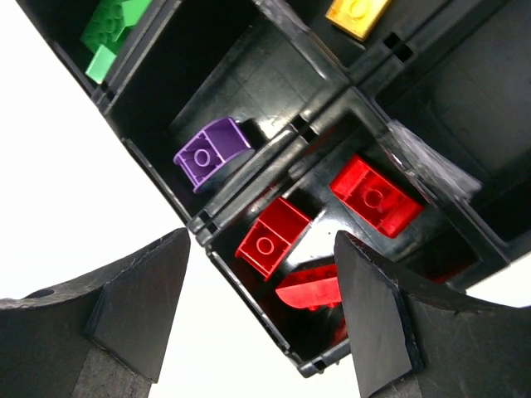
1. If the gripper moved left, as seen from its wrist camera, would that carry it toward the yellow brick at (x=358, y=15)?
No
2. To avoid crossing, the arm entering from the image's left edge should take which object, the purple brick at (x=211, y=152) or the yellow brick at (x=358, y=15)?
The purple brick
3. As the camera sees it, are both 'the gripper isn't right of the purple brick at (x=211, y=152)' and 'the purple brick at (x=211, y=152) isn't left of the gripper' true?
No
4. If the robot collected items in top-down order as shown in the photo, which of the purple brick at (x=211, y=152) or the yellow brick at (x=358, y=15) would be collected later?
The purple brick
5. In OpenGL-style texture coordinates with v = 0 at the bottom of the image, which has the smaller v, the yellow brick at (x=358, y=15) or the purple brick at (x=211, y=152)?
The purple brick
